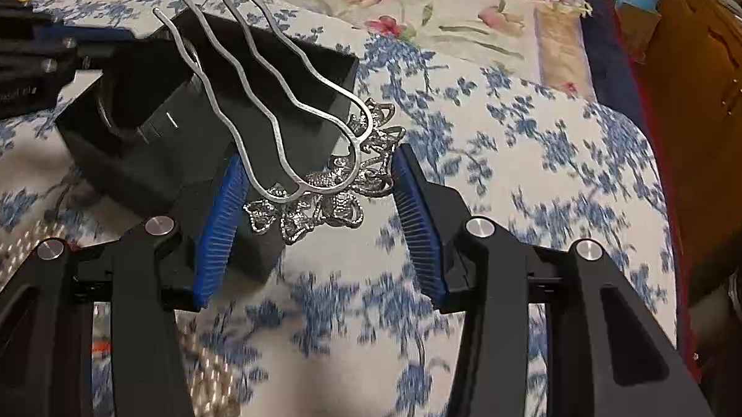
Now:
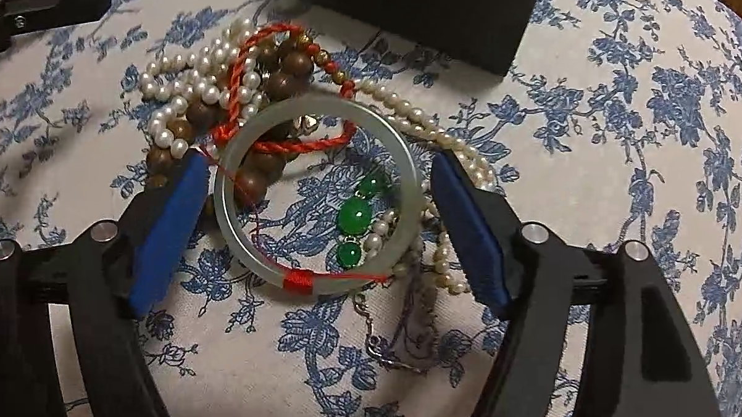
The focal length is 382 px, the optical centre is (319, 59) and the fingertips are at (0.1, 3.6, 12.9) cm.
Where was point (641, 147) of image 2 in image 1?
[424, 337]
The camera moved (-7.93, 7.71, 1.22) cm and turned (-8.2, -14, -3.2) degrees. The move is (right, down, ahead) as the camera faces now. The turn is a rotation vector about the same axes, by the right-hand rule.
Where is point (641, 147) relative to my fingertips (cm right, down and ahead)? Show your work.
Match in image 1: (424, 337)
Lens distortion: too large to triangulate
Estimated depth ~ 13.4 cm
Right of the camera ~ 15.9 cm
Down from the camera ~ 4.3 cm
Offset = (right, down, depth) - fingertips = (15.9, 4.3, 13.4) - (0.1, 3.6, 12.9) = (15.8, 0.7, 0.5) cm
If I closed now, would that point be between the fingertips? no
